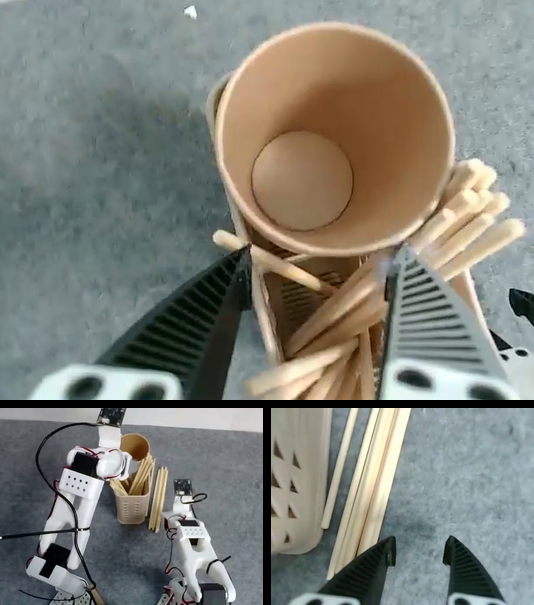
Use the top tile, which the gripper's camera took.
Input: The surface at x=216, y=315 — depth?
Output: 103 millimetres
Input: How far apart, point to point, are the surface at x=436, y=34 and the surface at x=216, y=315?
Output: 320 millimetres
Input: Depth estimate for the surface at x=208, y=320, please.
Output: 100 millimetres
